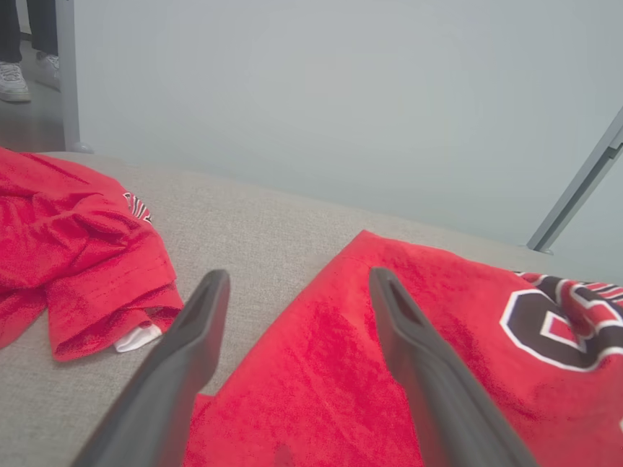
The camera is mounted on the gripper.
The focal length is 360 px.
### I need to know which of pixel (509,88) and pixel (13,439) is farther from the camera. Format: JSON
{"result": "pixel (509,88)"}

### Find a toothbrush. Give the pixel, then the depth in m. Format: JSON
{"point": null, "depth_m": null}

### Compared with pixel (156,395), is the garment at pixel (349,382) closer to the camera? Format: JSON
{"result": false}

### Depth estimate for pixel (1,16), please. [m] Format: JSON
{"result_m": 1.166}

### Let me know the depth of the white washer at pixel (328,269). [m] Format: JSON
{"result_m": null}

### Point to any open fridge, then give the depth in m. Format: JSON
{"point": null, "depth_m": null}

